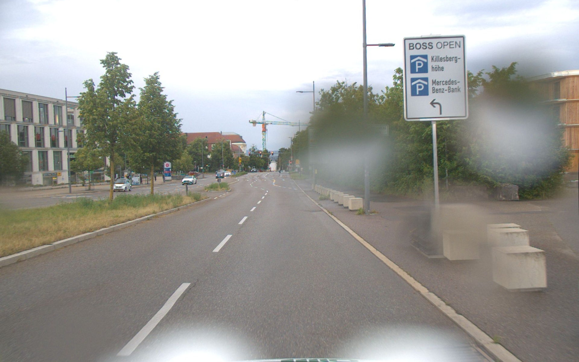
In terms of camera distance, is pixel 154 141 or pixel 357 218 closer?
pixel 357 218

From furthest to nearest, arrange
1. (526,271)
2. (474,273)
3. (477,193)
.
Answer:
1. (477,193)
2. (474,273)
3. (526,271)

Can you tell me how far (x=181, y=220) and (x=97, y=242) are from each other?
19.0 ft

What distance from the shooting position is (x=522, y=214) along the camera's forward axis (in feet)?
52.5

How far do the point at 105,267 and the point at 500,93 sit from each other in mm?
23325

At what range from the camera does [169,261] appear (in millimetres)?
9016

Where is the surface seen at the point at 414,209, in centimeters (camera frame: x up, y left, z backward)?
(-122, -488, -1977)

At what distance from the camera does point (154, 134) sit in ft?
92.8

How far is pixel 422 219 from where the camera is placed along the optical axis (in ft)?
51.8

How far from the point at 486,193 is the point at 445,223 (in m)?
8.83

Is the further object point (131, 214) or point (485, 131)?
point (485, 131)

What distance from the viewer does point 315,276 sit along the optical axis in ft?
25.5

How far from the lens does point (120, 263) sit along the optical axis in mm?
8795

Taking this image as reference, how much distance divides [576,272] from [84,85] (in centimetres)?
2013

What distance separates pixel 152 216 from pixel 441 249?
11341mm

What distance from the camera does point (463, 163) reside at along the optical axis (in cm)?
2403

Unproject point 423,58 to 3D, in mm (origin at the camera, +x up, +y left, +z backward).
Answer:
(2286, -2583, -9725)

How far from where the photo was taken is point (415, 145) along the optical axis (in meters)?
25.2

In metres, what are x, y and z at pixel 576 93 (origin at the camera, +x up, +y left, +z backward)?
(10.64, -37.02, -63.97)

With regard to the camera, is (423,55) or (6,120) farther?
(6,120)

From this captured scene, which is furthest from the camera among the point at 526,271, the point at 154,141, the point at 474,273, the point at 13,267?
the point at 154,141

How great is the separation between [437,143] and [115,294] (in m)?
20.2

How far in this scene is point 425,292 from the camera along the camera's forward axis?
6.64 m
